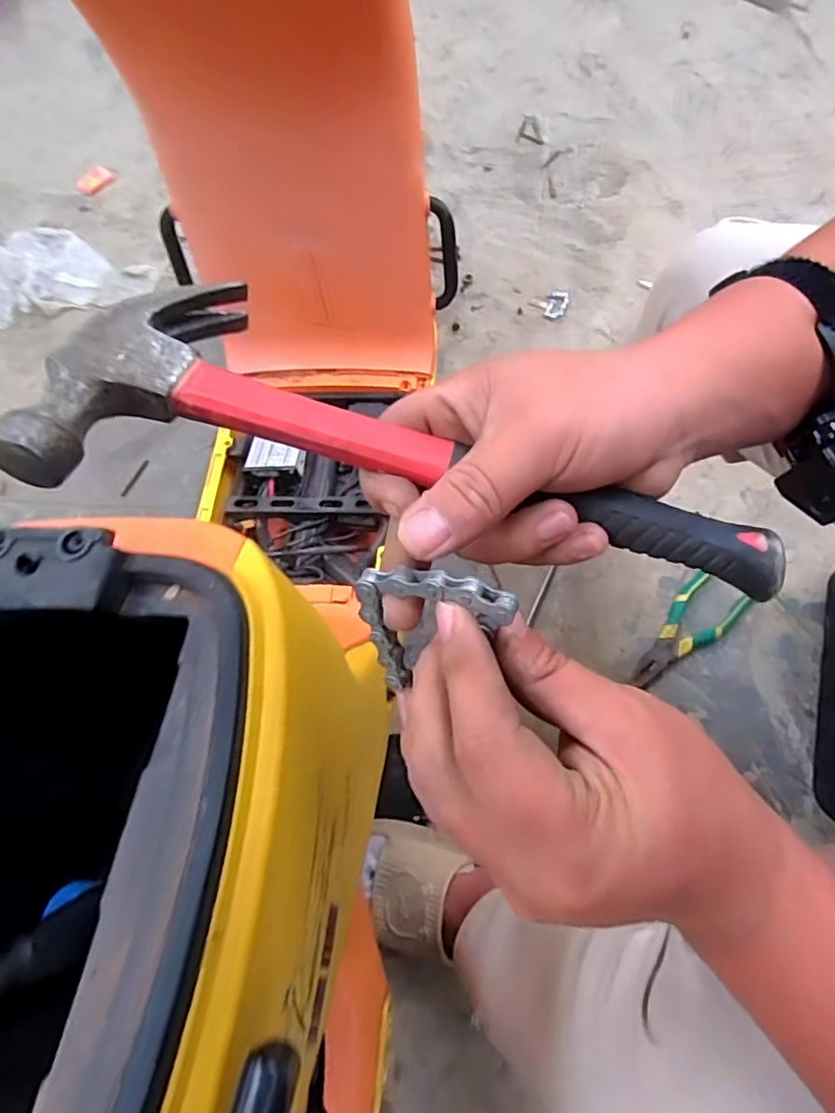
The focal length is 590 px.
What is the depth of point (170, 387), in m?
0.205
